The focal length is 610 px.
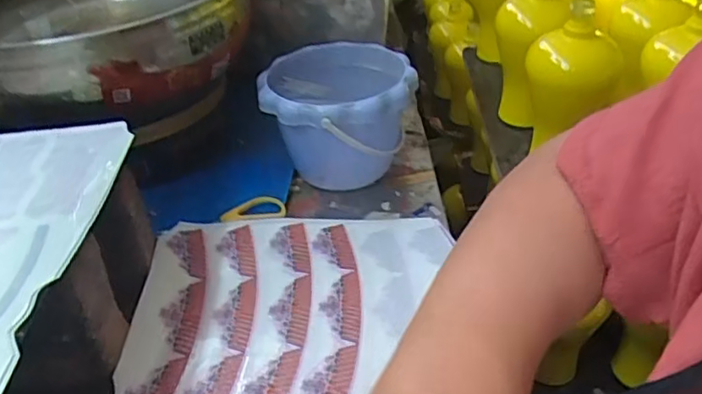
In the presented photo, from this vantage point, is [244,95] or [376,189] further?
[244,95]

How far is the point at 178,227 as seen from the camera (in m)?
0.58

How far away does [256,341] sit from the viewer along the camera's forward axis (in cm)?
48.3

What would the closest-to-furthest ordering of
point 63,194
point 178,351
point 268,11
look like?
1. point 63,194
2. point 178,351
3. point 268,11

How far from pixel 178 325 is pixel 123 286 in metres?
0.06

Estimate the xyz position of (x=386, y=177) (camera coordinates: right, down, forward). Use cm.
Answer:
(3.8, -2.1, 65.1)

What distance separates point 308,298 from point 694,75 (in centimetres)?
33.9

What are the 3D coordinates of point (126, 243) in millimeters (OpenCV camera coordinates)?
(-174, 36, 470)

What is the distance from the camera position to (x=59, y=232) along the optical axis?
15.59 inches

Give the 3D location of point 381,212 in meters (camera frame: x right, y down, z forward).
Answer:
(0.031, 0.016, 0.608)

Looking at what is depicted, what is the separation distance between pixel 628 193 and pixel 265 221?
364 mm

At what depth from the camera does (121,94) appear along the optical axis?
0.54 meters

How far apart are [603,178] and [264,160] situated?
16.46 inches

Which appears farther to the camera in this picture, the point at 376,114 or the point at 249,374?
the point at 376,114

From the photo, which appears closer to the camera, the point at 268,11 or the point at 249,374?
the point at 249,374

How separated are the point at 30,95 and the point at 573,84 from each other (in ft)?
1.80

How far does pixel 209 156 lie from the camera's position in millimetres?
669

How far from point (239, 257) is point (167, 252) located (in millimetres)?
66

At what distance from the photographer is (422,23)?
88.81 inches

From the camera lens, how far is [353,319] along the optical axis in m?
0.49

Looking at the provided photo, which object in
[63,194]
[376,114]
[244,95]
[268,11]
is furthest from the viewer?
[268,11]

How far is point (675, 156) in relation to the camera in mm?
276

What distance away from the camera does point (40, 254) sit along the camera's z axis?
0.38 metres
